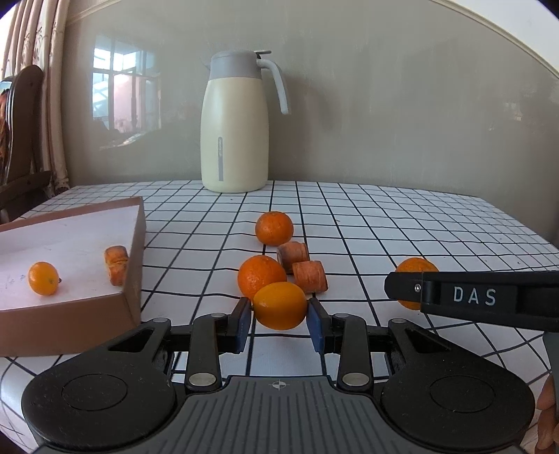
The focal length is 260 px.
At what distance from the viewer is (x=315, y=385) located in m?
0.059

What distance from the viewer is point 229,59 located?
0.372 m

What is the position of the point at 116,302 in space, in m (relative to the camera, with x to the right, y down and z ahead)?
(-0.098, 0.036, 0.133)

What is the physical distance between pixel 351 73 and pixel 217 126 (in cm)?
32.8

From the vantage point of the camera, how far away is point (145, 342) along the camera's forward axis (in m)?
0.082

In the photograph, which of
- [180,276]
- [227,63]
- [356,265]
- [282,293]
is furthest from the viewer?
[227,63]

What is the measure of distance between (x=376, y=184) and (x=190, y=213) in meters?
0.436

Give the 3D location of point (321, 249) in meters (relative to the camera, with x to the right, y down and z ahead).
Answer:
(0.047, 0.009, 0.290)

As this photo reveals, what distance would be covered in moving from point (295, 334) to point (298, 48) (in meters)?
0.572

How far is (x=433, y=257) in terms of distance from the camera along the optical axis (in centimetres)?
27.8

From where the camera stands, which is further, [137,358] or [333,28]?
[333,28]

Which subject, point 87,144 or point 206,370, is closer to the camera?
point 206,370

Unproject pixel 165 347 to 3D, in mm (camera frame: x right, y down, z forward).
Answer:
(-40, 37, 81)

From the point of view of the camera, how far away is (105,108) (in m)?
0.512

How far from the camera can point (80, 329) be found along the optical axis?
0.421 ft

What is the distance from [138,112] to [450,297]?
69.5 cm

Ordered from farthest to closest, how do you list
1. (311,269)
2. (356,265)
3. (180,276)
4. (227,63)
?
(227,63)
(356,265)
(180,276)
(311,269)

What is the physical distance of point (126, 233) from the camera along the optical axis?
0.987ft

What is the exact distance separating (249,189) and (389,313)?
0.353m

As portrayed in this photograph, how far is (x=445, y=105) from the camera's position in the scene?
0.491m

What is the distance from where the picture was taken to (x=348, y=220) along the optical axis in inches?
14.59

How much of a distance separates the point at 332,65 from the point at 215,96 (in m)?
0.278
